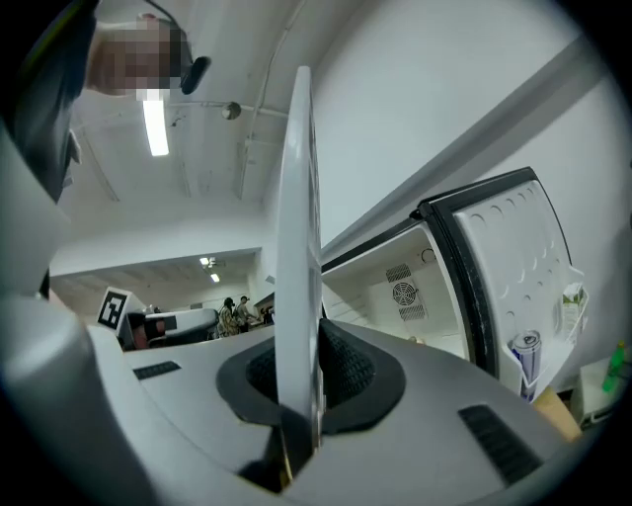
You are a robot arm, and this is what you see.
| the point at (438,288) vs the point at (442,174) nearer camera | the point at (438,288) |
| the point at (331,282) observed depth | 526 millimeters |
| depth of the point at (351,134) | 870 millimeters |
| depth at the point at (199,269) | 4441 millimeters |
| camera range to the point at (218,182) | 2277 millimeters |
